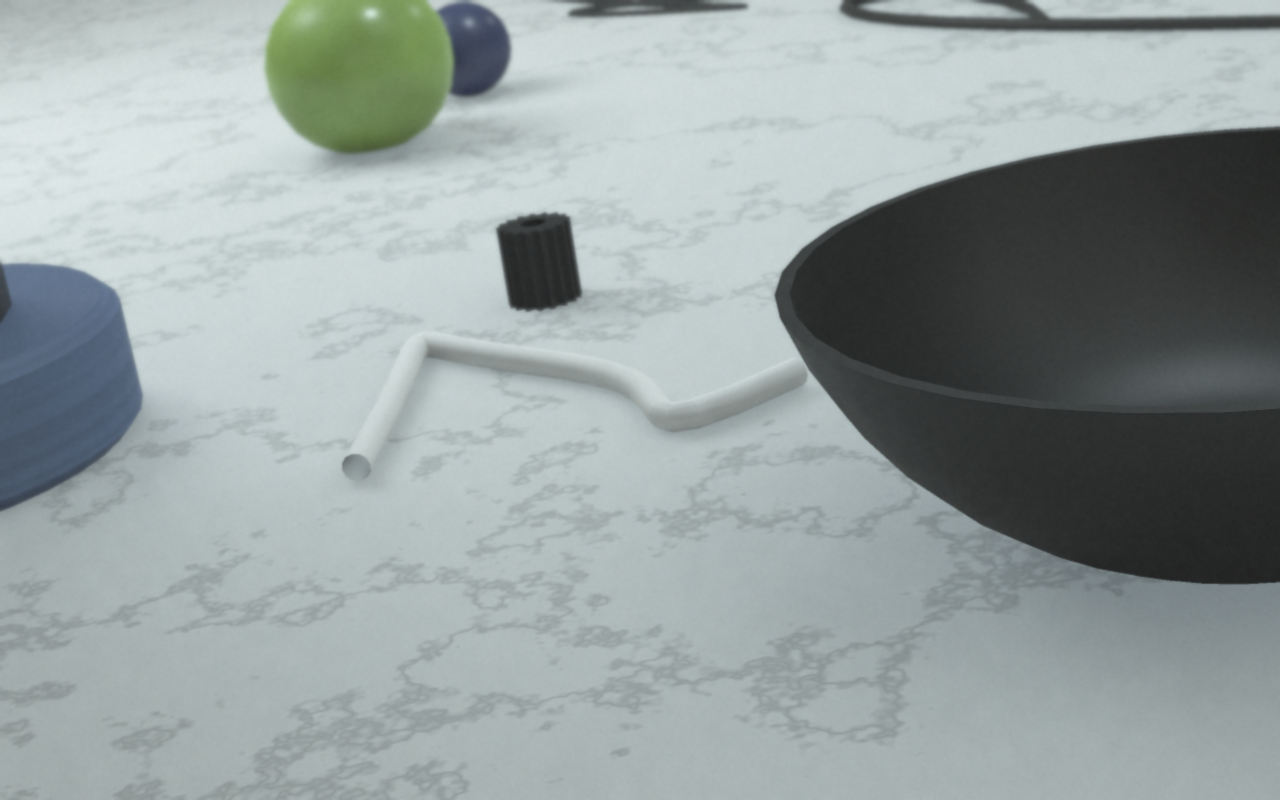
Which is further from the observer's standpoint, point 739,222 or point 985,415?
point 739,222

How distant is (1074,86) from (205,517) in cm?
39.9

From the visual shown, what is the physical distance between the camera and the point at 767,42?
0.92 m

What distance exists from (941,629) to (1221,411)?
0.08 meters

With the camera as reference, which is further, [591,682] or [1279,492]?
[591,682]

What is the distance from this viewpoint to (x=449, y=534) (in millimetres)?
459

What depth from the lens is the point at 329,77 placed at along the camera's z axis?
0.79m

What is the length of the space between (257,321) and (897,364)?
0.832 ft

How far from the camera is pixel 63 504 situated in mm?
510

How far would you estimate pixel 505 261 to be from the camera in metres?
0.60

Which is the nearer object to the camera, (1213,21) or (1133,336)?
(1133,336)

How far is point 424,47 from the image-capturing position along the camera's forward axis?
799mm

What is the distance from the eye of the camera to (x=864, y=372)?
14.31 inches

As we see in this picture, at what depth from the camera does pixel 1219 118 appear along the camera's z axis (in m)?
0.69

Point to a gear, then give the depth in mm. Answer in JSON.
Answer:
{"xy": [539, 261], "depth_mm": 597}

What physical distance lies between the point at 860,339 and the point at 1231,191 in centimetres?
10.1

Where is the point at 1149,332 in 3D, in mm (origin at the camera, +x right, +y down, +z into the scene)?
(112, -15, 469)

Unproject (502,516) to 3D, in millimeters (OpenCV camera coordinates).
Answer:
(-30, 25, 464)
